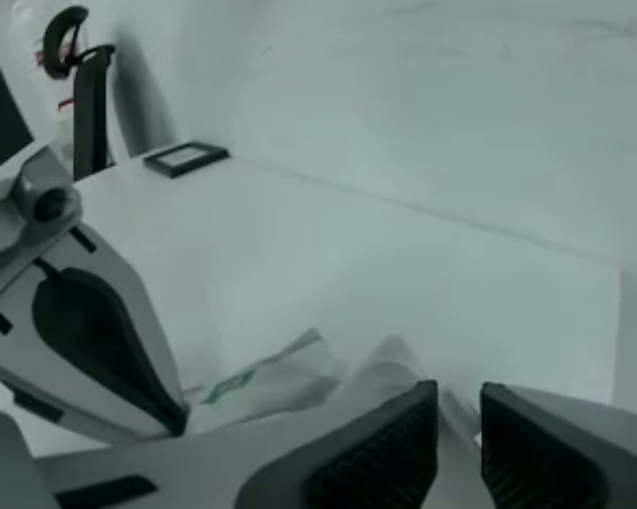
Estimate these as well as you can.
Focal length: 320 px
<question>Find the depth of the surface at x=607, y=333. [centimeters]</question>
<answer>That's 17.0cm.</answer>
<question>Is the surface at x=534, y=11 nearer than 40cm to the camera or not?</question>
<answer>yes</answer>
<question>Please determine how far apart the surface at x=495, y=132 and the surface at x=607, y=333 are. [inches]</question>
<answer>My estimate is 8.0in.</answer>
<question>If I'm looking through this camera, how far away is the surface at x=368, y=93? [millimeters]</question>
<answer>Roughly 342mm from the viewpoint.</answer>
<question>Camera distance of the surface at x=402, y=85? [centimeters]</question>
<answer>It's 30.4cm away.</answer>
